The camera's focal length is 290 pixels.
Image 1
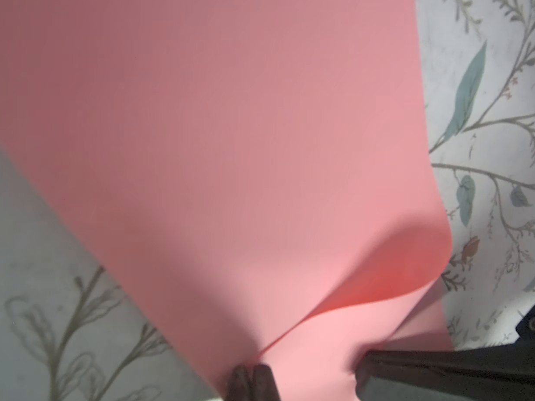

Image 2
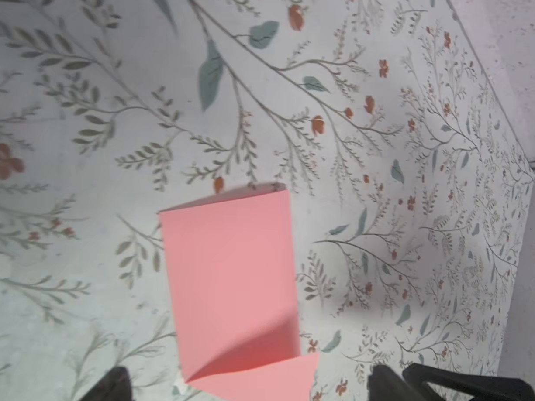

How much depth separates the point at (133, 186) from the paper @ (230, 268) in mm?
roughly 41 mm

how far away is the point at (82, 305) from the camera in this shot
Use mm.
roughly 142 mm

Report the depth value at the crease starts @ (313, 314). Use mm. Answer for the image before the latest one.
roughly 98 mm

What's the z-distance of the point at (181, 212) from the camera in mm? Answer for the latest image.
roughly 173 mm

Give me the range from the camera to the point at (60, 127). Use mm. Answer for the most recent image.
roughly 134 mm

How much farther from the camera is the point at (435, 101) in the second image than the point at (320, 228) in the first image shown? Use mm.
277 mm

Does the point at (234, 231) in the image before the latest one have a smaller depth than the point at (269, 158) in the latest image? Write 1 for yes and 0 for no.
1

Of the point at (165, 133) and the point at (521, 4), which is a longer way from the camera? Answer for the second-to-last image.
the point at (521, 4)

